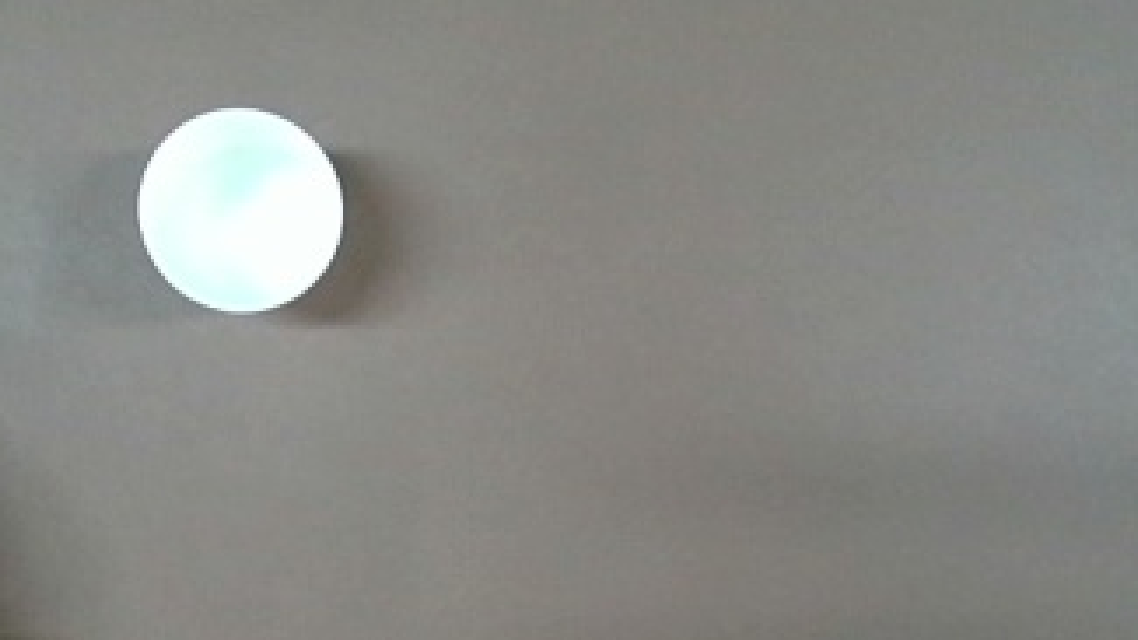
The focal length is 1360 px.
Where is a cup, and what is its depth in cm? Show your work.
Pixel: (246, 208)
Edge pixels: (138, 211), (344, 211)
Apparent size = 344 - 138 = 206 px
True size: about 7.9 cm
Distance from the camera = focal length * true size / apparent size = 1360 * 7.9 / 206 = 52.2 cm
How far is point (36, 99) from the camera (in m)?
0.591
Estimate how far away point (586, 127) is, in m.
0.593
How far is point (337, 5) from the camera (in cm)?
58.7
